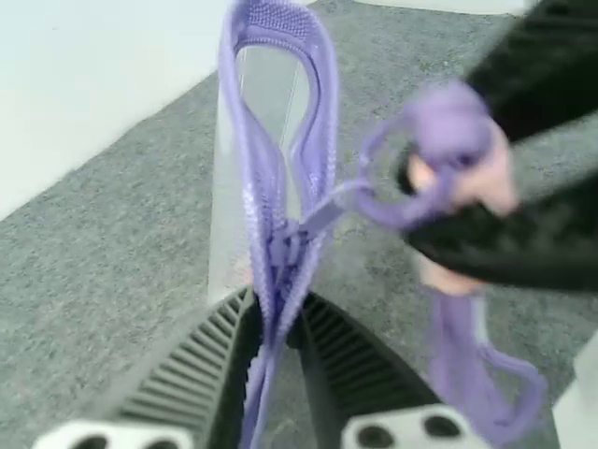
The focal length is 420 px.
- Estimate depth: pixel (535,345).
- 26.1 centimetres.
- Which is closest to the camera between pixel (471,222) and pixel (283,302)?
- Pixel (471,222).
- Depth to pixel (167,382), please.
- 8.3 centimetres.
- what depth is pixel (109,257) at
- 37.4 centimetres.
